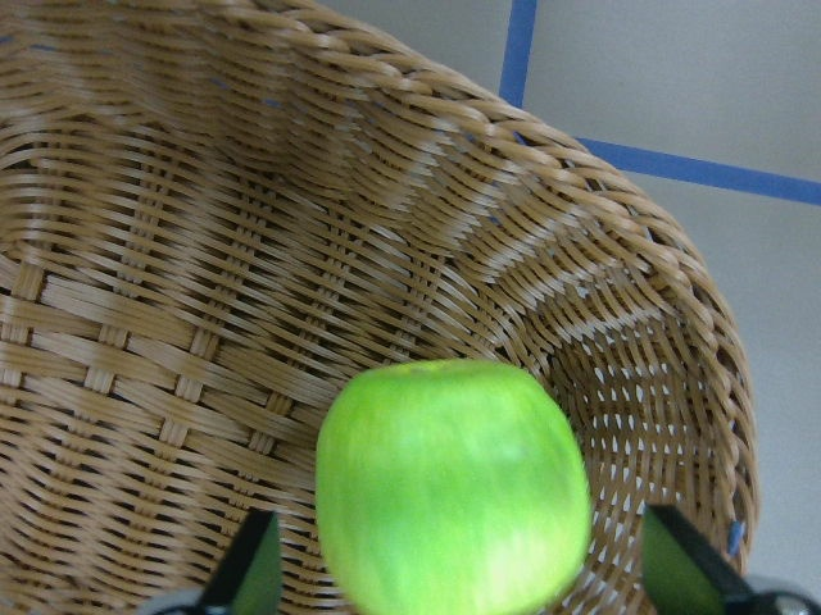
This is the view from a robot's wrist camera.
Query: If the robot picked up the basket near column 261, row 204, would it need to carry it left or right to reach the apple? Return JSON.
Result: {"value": "right"}
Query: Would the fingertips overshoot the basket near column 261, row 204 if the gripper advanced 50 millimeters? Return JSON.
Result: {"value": false}
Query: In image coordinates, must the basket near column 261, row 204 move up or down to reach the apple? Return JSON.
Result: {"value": "down"}
